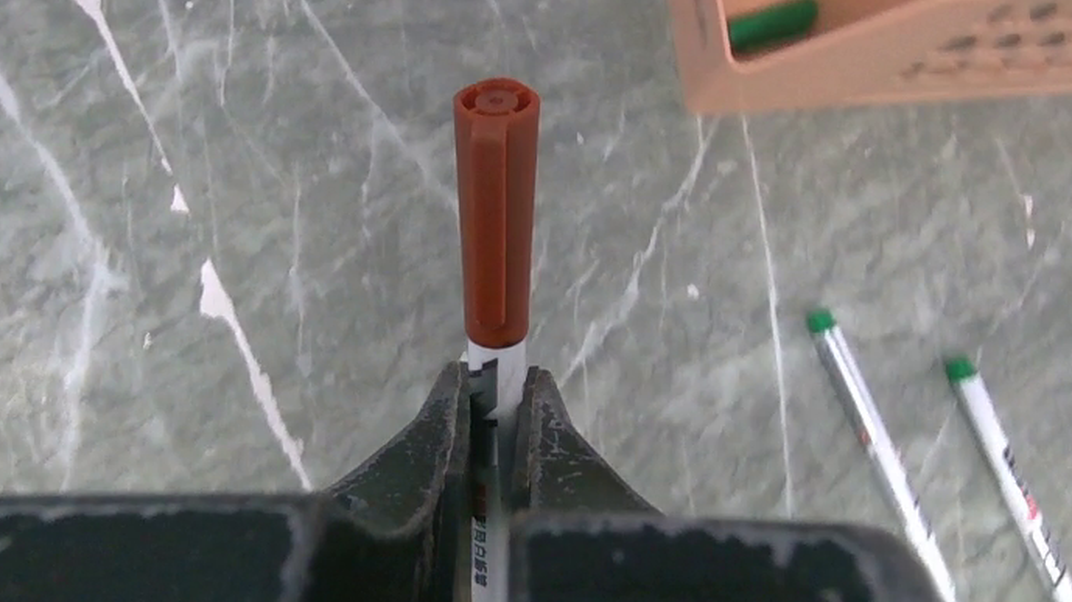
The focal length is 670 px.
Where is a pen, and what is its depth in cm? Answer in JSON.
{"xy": [833, 349], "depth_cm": 26.6}
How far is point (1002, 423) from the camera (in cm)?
28.1
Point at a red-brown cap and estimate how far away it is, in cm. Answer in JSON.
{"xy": [498, 101], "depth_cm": 9.4}
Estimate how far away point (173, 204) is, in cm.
24.1
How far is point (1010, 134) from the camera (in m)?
0.300
